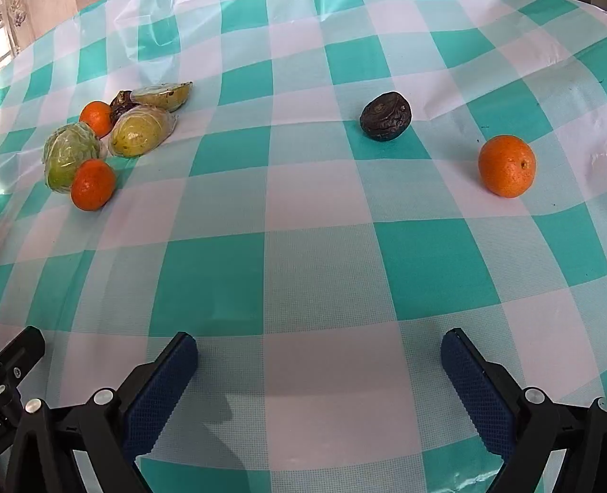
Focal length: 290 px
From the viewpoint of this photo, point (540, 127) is 5.9 in away.
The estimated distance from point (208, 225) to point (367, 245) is 3.4 in.
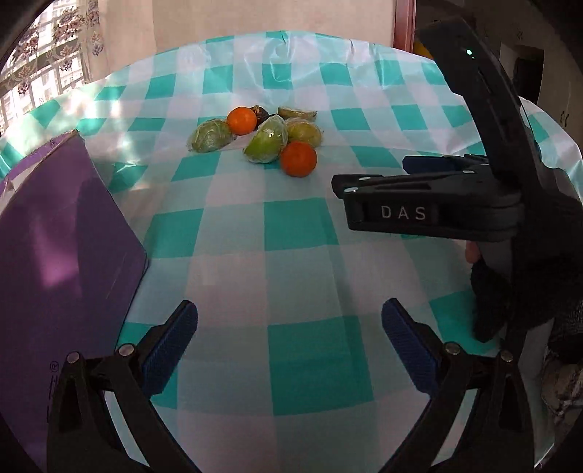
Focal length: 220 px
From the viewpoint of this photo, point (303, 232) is 7.0 in away.
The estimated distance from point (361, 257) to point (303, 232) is 2.0 in.
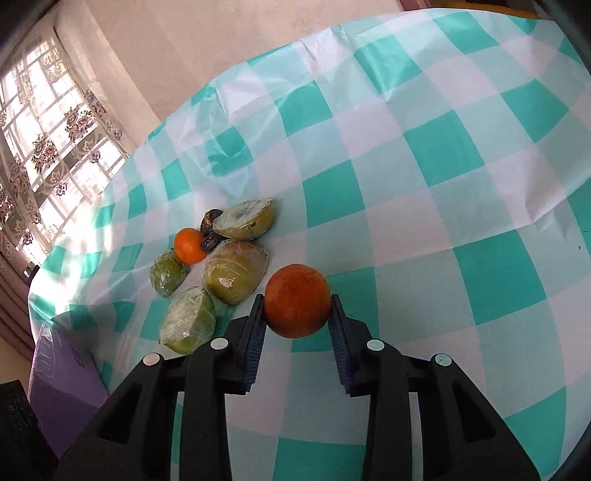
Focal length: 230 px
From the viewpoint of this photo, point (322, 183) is 8.5 in away.
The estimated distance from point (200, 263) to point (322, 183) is 6.7 in.
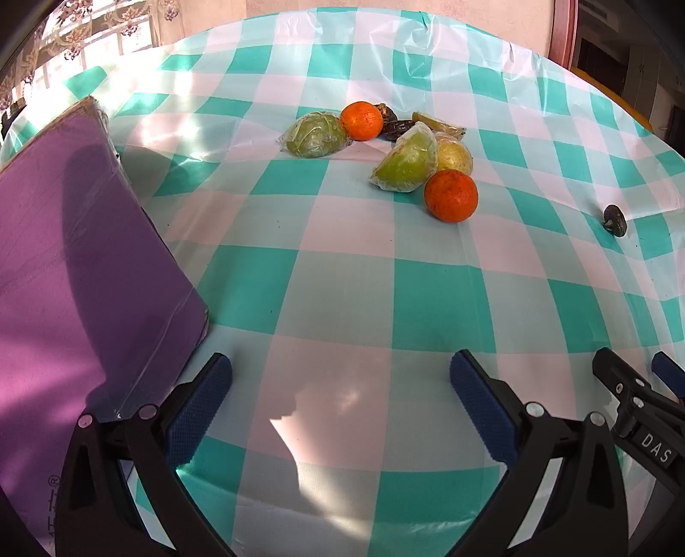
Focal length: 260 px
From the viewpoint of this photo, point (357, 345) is 4.8 in away.
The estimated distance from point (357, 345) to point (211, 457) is 3.4 in.
